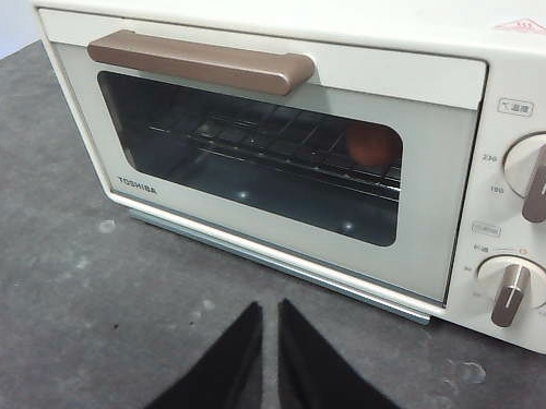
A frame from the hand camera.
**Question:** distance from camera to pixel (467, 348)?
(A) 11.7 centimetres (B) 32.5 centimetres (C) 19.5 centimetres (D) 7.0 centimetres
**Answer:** (B)

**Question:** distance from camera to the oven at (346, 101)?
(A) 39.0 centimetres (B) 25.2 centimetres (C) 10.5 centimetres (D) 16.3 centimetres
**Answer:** (B)

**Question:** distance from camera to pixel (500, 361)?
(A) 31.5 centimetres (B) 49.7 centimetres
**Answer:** (A)

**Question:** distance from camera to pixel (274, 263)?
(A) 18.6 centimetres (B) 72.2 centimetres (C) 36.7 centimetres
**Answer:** (C)

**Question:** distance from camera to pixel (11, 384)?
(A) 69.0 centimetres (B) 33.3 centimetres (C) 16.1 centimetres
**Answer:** (B)

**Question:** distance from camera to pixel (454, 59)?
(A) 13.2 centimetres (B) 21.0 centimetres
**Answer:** (B)

